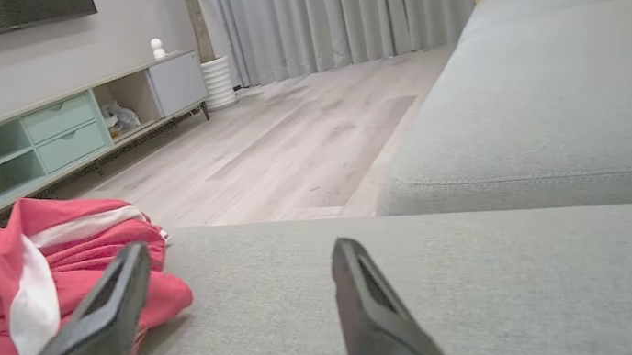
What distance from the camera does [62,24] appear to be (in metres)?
2.504

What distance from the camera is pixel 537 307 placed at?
279mm

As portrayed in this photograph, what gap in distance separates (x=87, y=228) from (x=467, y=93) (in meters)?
0.665

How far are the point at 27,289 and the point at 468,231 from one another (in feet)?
1.069

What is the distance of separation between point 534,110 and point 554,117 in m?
0.039

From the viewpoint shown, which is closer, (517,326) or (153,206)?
(517,326)

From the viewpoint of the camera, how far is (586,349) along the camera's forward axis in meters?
0.244

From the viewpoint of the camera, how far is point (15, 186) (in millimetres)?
1934

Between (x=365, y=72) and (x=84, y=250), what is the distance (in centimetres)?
307.7

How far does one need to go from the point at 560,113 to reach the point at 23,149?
2095 millimetres

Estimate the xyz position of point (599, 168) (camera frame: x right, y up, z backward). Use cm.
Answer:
(29.3, 0.8, -52.7)

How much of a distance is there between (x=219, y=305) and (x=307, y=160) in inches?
58.78

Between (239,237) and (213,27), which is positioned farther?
(213,27)

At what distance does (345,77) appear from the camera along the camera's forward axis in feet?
10.712

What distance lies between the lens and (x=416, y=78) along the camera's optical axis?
2.678 metres

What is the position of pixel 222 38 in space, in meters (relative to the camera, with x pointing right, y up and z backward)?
(-0.808, 1.207, -3.956)

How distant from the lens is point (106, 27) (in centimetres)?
279.6

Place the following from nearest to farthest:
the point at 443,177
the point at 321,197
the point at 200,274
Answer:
the point at 200,274 → the point at 443,177 → the point at 321,197

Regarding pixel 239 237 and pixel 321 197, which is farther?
pixel 321 197

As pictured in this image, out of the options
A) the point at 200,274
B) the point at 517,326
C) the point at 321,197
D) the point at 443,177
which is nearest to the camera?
the point at 517,326

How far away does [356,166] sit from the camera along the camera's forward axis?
1635mm

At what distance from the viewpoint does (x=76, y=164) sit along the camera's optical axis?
6.942 ft

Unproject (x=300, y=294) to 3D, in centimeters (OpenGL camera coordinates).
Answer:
(-1.1, -8.7, -33.2)
